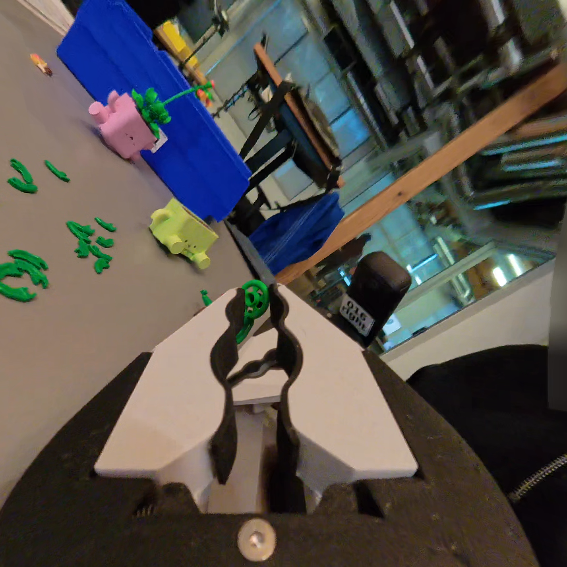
In camera coordinates, the spot at pixel [515, 453] has a depth of 0.29 meters.
From the look of it, the spot at pixel [40, 163] is 0.24 meters from the camera.
From the viewpoint of this photo, the spot at pixel [386, 80] is 4.99 meters away.
Along the camera's viewing axis, the spot at pixel [475, 80] is 3.39 meters out.
The direct distance between the spot at pixel [40, 163] and the spot at pixel [386, 80] works out to 5.66 meters.
The direct distance between the spot at pixel [461, 351] and the spot at pixel [475, 80] works out to 2.52 meters.
Along the camera's viewing axis, the spot at pixel [489, 335] is 2.98 meters out.
The z-distance from the camera to the spot at pixel [413, 368] is 3.07 meters.
